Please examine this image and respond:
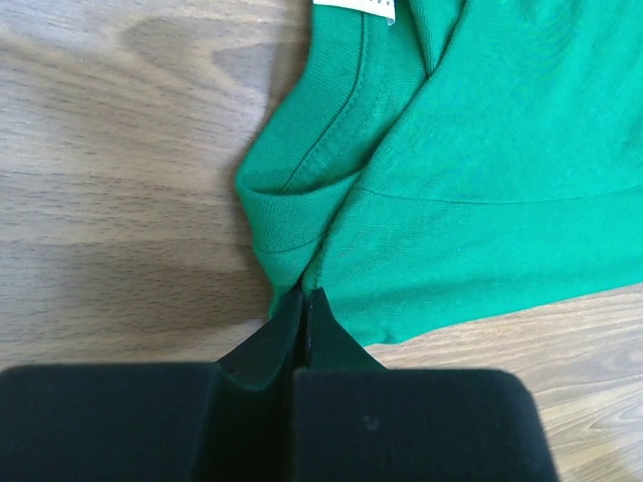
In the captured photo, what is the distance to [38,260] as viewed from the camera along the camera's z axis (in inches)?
4.33

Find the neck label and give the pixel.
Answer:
(352, 6)

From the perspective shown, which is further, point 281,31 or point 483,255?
point 483,255

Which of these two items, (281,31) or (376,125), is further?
(376,125)

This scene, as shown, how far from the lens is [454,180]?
0.168 m

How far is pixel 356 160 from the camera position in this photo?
14.5cm

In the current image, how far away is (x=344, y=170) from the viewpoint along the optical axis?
14.4 centimetres

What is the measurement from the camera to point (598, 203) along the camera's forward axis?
22.0 centimetres

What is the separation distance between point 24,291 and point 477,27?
0.568ft

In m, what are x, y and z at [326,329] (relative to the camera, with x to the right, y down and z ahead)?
(0.000, 0.021, 0.100)

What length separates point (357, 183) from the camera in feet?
0.480

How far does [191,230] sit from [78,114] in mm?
44

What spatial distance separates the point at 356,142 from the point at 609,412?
13.76 inches

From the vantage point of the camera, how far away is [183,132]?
0.116 meters

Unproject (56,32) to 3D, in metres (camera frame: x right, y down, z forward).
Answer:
(-0.066, -0.053, 0.096)

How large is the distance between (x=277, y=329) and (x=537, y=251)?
0.172m

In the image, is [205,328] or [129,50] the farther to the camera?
[205,328]

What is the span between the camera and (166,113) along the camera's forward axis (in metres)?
0.112
